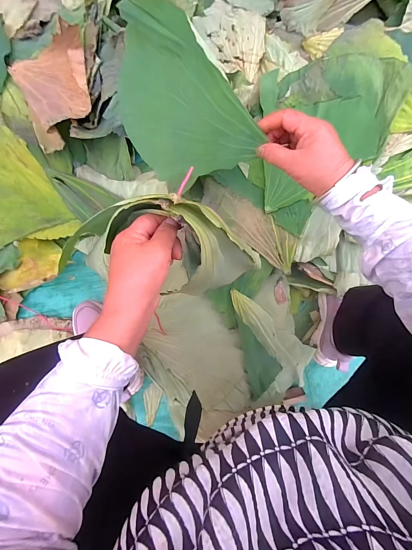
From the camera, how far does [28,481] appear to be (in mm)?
207

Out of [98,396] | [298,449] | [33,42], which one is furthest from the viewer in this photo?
[33,42]

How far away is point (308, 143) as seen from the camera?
0.292 m

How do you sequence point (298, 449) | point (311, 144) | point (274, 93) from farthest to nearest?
point (274, 93), point (311, 144), point (298, 449)

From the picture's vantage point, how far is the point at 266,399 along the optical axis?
68.2 cm

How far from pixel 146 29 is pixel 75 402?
16.61 inches

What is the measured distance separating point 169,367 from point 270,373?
24.1 centimetres

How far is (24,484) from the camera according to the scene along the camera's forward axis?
205 mm

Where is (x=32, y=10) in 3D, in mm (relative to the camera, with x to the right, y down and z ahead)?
(-480, -732, 764)

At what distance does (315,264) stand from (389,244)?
0.431 meters

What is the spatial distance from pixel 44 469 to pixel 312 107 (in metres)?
0.734

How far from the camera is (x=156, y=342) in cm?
66.6

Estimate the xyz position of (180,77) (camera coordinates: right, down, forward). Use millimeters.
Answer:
(-34, -259, 364)

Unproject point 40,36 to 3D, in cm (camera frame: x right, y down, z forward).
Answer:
(-44.0, -63.6, 73.9)

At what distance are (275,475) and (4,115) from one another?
956 mm

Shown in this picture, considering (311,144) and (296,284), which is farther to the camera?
(296,284)

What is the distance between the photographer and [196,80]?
0.349 m

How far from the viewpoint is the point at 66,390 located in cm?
23.0

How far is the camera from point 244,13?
656 mm

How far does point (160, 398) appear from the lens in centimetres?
69.6

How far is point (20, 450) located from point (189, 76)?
42.2cm

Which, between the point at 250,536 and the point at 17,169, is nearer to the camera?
the point at 250,536

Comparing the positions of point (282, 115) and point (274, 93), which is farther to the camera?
point (274, 93)
